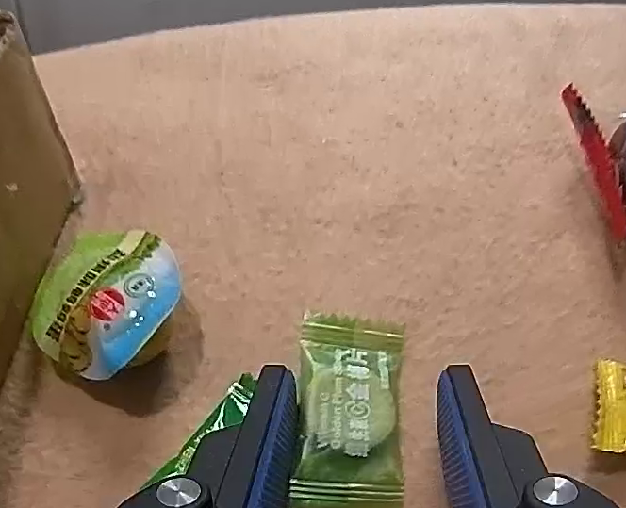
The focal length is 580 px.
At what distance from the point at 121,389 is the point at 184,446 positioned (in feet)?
0.083

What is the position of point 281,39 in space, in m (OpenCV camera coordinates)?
(-0.014, -0.085, 0.220)

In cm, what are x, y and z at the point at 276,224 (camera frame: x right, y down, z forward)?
(-1.0, -0.8, 16.5)

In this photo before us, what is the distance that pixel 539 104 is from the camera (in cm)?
19.2

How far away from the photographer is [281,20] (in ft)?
0.757

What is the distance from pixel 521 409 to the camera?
12.8 centimetres

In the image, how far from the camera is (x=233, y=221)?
0.167 m

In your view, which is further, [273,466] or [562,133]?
[562,133]

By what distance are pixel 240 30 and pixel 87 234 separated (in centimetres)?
11.1

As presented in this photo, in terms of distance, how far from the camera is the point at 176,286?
0.434ft

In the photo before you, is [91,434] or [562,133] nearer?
[91,434]

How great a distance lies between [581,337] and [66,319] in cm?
12.9

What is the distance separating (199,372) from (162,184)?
0.217ft

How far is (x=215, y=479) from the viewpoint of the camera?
87mm

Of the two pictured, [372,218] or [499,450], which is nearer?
[499,450]

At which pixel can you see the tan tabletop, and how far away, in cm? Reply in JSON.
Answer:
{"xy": [379, 136], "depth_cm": 18.5}

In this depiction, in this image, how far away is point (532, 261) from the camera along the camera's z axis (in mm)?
152

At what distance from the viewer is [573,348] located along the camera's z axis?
13.6 centimetres
